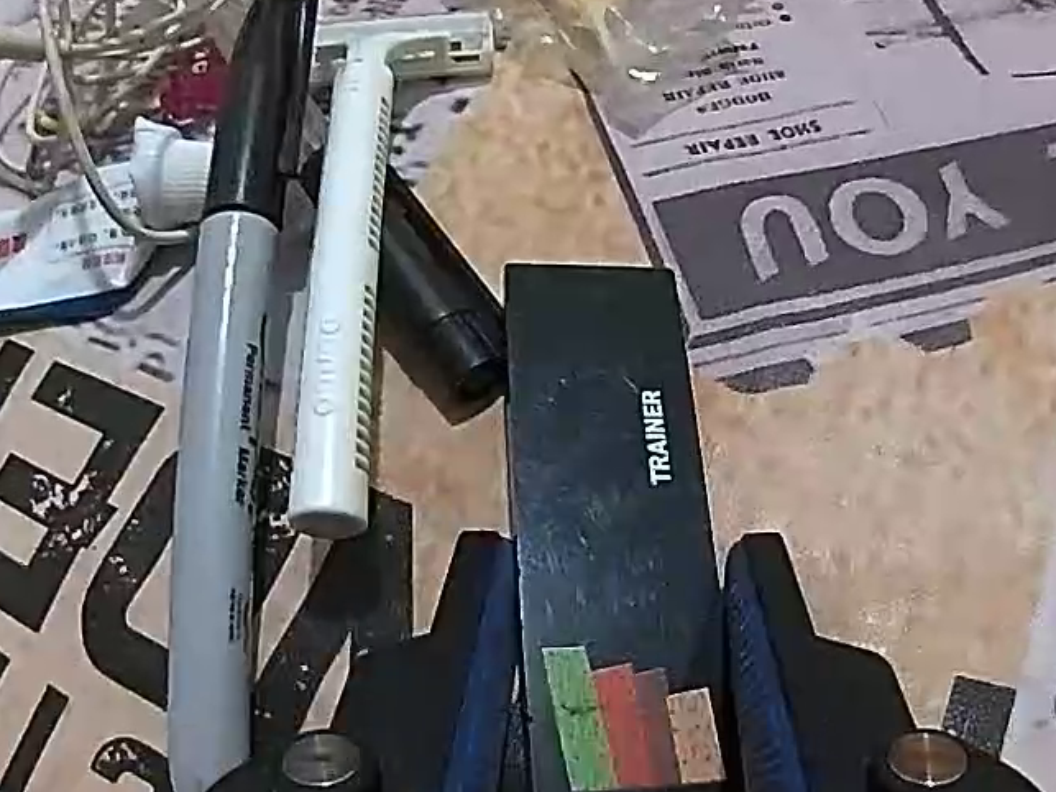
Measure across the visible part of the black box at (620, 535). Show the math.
Physical size ≈ 2.4 cm
Endpoints: (516, 544), (711, 529)
Size in the image = sqrt((711 - 516)^2 + (544 - 529)^2) = 196 px
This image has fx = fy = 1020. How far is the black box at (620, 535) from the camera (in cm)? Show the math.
Distance from the camera = focal length * physical size / size in the image = 1020 * 2.4 / 196 = 12.5 cm
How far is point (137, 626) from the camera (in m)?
0.128
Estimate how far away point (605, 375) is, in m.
0.135
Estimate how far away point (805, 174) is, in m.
0.162
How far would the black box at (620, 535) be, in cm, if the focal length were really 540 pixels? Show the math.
Distance from the camera = focal length * physical size / size in the image = 540 * 2.4 / 196 = 6.6 cm
